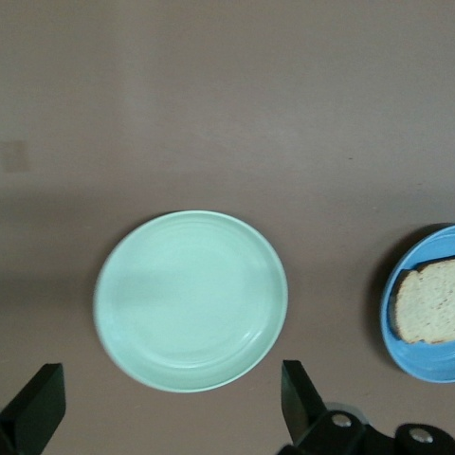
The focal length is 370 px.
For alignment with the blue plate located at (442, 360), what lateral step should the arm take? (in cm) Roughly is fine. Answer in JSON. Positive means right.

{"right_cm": 31}

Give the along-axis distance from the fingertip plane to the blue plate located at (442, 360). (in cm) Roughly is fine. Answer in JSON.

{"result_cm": 28}

